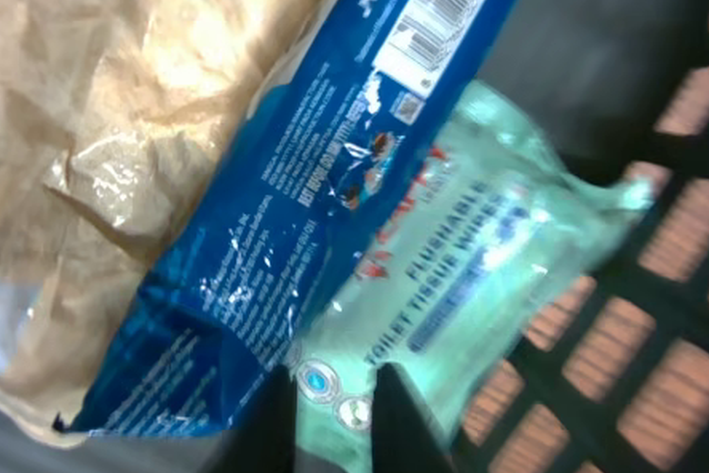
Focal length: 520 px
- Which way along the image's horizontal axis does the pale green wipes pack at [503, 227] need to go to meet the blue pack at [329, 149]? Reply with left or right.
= left
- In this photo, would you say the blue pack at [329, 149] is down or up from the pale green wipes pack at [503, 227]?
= up
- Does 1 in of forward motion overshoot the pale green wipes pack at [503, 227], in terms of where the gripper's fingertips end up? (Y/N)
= N
